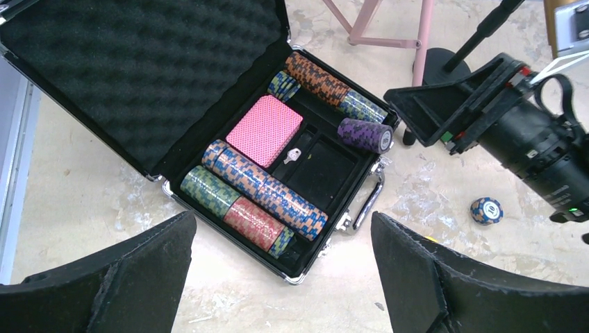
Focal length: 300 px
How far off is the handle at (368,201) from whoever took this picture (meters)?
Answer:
0.430 m
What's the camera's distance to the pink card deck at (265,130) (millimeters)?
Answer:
420 mm
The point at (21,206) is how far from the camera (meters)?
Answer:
0.364 m
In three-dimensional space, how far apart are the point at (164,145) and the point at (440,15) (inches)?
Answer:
22.9 in
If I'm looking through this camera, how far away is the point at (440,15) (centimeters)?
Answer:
59.9 cm
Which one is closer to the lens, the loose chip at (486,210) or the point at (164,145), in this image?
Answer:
the point at (164,145)
